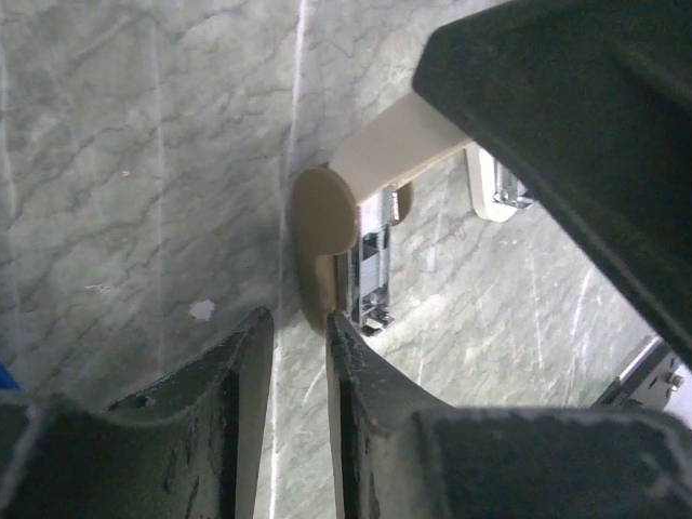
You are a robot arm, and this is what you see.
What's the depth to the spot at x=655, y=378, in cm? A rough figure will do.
40 cm
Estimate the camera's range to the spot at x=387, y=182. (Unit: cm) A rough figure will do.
12 cm
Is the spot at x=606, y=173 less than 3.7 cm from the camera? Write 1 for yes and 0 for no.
0
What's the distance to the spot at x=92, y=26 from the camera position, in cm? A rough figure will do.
10 cm
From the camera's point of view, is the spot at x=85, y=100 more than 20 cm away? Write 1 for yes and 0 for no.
0
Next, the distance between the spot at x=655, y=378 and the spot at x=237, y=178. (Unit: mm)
410 mm
